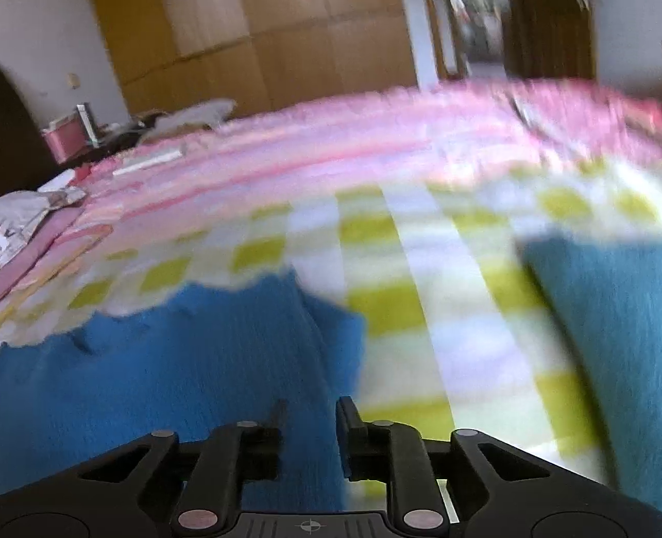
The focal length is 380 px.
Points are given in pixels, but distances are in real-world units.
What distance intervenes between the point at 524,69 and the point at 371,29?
1.645 meters

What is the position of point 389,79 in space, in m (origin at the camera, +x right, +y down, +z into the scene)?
(0.332, -1.070, 1.968)

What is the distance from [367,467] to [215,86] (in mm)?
2243

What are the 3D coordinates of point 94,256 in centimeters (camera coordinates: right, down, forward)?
(-36.9, -2.9, 52.3)

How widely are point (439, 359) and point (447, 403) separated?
3.4 centimetres

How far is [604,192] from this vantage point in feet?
1.257

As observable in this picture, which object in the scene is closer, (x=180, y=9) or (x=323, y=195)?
(x=323, y=195)

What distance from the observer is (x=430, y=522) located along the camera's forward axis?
0.052m

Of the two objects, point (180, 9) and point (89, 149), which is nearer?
point (89, 149)

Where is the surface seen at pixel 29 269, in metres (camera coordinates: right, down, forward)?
(-0.591, -0.018, 0.590)

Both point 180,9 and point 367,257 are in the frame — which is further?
point 180,9

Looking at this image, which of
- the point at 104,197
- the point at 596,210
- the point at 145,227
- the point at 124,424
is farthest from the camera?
the point at 104,197

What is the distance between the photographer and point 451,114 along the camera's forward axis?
740 mm

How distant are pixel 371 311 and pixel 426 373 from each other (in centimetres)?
7.2

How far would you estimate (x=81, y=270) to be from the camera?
485mm

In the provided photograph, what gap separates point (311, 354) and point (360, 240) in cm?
15.8

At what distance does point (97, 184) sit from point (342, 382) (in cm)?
101.2

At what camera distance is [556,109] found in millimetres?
731

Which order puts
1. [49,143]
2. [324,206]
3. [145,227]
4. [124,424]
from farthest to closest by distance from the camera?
[49,143]
[145,227]
[324,206]
[124,424]

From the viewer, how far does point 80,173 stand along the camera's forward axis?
1.054 metres

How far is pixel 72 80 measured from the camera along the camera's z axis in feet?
4.767

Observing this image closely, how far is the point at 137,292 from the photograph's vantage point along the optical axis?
382 millimetres

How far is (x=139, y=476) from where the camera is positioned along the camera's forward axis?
0.061 meters
